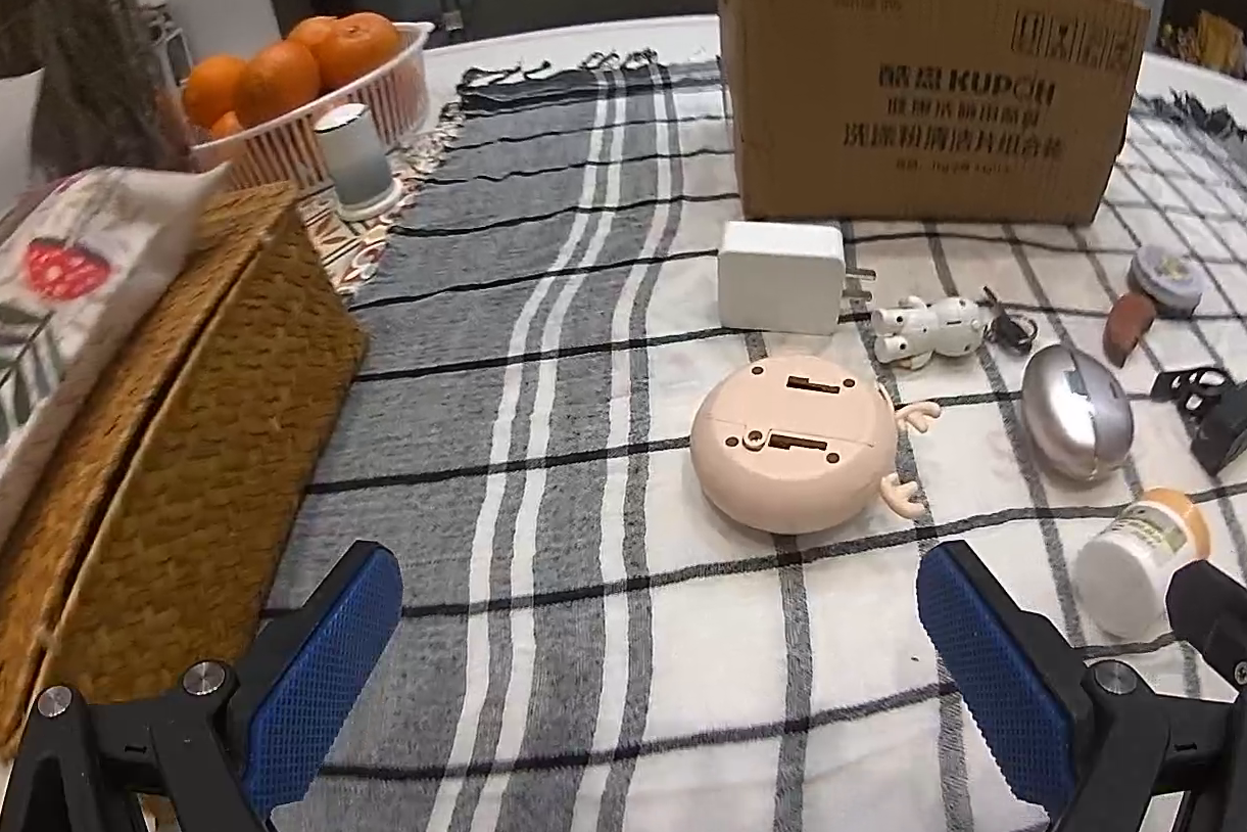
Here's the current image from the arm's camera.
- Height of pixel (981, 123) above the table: 0.07m
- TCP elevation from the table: 0.08m
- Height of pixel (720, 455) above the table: 0.03m
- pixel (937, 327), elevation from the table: 0.02m
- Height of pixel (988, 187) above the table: 0.03m
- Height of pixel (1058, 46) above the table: 0.12m
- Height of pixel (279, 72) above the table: 0.11m
